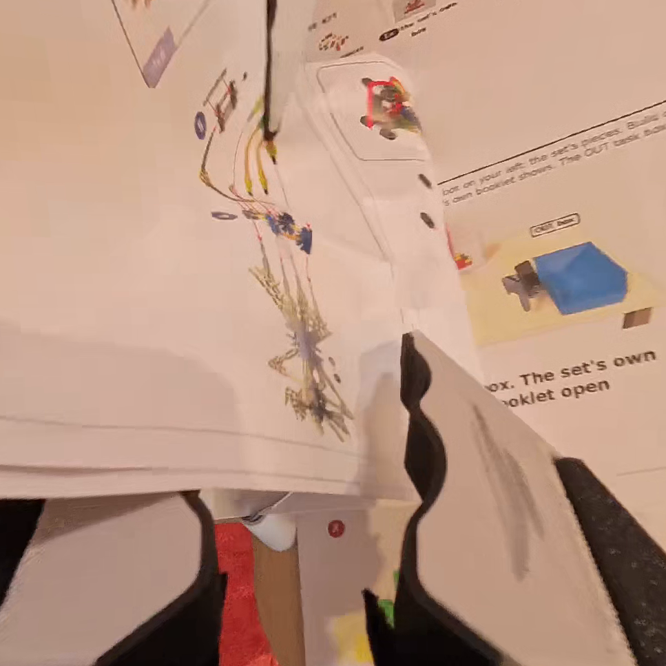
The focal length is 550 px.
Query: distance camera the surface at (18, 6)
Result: 8.6 cm
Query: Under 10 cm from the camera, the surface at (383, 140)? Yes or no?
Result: no
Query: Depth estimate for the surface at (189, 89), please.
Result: 13.6 cm
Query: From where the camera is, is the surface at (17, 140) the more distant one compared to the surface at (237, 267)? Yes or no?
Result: no
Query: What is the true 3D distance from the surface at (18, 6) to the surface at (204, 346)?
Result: 6.0 cm
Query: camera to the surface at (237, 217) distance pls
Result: 15.1 cm
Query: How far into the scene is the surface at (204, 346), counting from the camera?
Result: 11.2 cm
